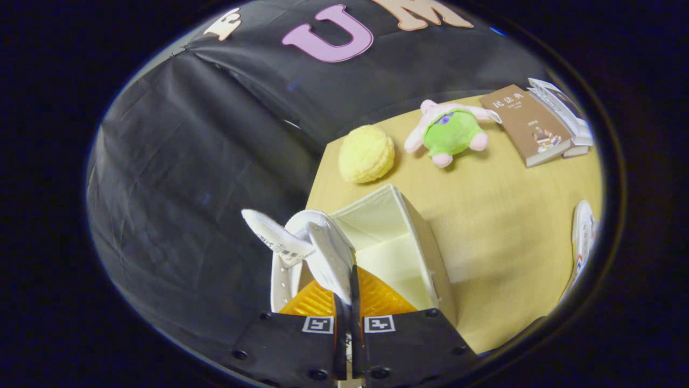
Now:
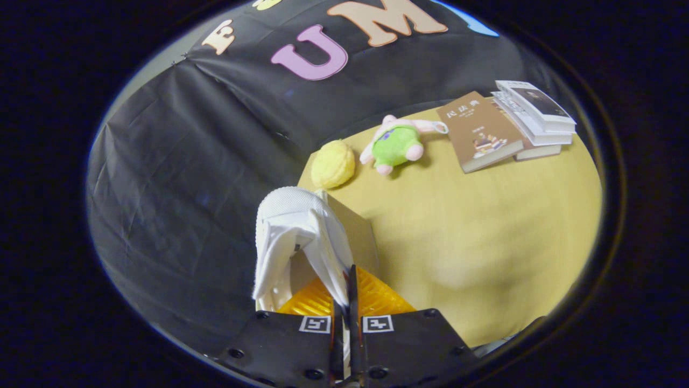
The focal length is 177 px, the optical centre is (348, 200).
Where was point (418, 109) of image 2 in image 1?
[450, 97]
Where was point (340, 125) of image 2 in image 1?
[360, 112]
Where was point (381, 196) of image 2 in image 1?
[438, 193]
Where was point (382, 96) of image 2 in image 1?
[409, 82]
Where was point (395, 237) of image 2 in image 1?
[466, 244]
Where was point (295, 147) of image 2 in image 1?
[307, 137]
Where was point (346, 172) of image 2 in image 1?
[388, 162]
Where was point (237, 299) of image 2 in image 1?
[247, 311]
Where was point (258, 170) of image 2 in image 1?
[266, 164]
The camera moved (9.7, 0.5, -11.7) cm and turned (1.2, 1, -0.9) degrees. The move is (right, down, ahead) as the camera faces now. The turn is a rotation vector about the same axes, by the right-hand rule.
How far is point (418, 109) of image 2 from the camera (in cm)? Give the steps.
In image 1: (450, 97)
Lens distortion: too large to triangulate
Depth by eye ≈ 68.2 cm
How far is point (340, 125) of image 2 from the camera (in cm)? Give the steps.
In image 1: (360, 112)
Lens distortion: too large to triangulate
Depth by eye ≈ 85.5 cm
